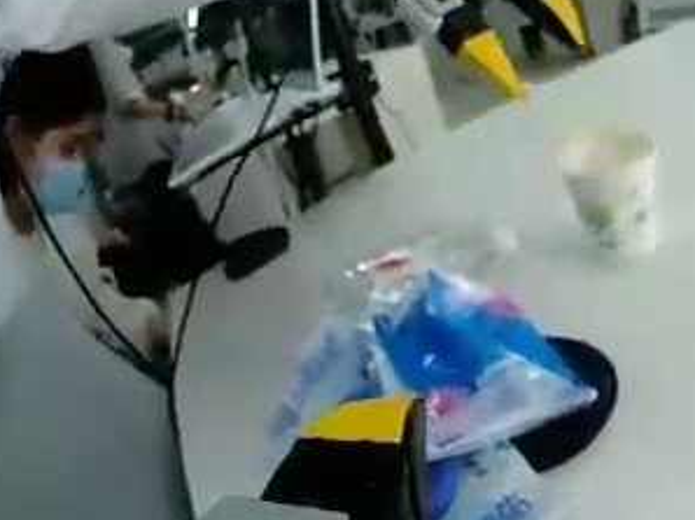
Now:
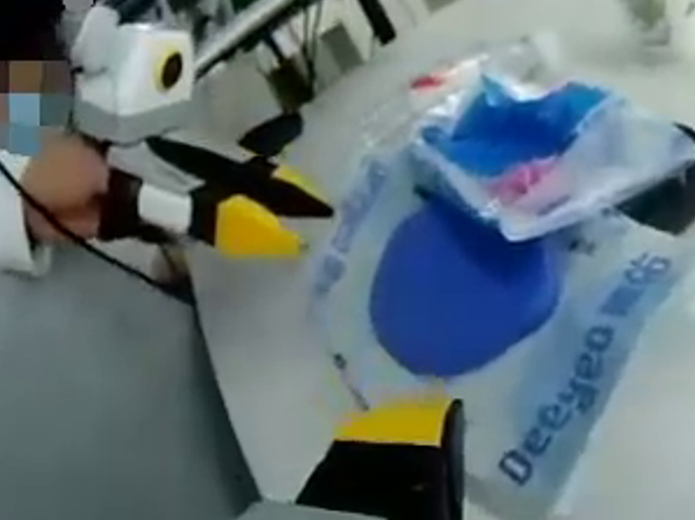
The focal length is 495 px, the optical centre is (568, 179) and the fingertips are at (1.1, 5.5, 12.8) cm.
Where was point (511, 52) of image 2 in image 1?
[468, 237]
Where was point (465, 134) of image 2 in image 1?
[408, 330]
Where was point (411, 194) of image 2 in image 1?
[358, 375]
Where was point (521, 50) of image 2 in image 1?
[477, 236]
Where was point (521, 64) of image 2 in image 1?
[474, 252]
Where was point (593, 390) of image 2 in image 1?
out of view
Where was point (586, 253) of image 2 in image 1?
[477, 475]
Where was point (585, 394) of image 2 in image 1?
out of view
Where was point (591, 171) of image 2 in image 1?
[489, 414]
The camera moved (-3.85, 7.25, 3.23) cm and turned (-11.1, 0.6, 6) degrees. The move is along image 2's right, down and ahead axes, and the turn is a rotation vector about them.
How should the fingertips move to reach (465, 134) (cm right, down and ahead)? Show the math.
Same point in image 1: (408, 330)
Lens distortion: too large to triangulate
Depth ≈ 26.7 cm
Right of the camera ≈ -5.7 cm
Down from the camera ≈ -2.5 cm
Offset = (right, down, depth) - fingertips = (-5.7, -2.5, 26.7) - (1.1, 5.5, 12.8) = (-6.8, -8.0, 13.9) cm
Between the fingers? no
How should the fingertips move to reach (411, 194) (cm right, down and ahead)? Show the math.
Same point in image 1: (358, 375)
Lens distortion: too large to triangulate
Depth ≈ 26.0 cm
Right of the camera ≈ -8.5 cm
Down from the camera ≈ 0.9 cm
Offset = (right, down, depth) - fingertips = (-8.5, 0.9, 26.0) - (1.1, 5.5, 12.8) = (-9.6, -4.6, 13.2) cm
Between the fingers? no
